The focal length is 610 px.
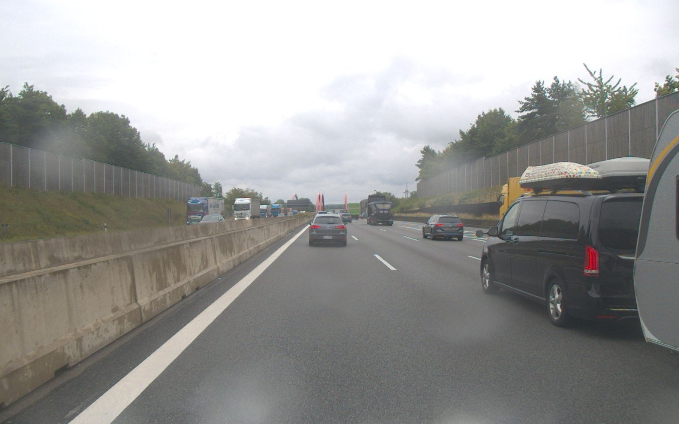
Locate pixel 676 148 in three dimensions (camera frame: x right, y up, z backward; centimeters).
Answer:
(334, 60, -601)

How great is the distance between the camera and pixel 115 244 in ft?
62.5

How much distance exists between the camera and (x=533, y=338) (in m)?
7.48

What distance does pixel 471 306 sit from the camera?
10136mm

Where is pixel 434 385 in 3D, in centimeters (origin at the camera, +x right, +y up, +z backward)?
(85, -147, -539)

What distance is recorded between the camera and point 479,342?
7295mm

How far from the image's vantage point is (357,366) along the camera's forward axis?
618cm

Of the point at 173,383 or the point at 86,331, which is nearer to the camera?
the point at 173,383

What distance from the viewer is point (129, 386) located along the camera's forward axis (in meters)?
5.26

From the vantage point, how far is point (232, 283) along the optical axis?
12.6 meters

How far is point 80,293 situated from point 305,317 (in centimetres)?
345

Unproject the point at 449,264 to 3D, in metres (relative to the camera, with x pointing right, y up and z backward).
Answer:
(3.36, -1.53, -18.44)

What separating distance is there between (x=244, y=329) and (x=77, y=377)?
8.38 ft

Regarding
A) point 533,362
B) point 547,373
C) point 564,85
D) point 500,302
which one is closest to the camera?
point 547,373

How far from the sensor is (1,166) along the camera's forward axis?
63777 mm

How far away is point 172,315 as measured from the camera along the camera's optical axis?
8.87 m

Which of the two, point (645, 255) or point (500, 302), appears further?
point (500, 302)

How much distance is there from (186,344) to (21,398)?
7.64ft

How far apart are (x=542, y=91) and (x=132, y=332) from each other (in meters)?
78.7

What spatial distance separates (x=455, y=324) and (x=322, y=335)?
2.05 m

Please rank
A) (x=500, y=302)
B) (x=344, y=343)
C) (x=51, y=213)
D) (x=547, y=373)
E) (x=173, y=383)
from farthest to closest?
(x=51, y=213) → (x=500, y=302) → (x=344, y=343) → (x=547, y=373) → (x=173, y=383)

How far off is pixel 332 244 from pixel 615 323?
735 inches

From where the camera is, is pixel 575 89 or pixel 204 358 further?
pixel 575 89
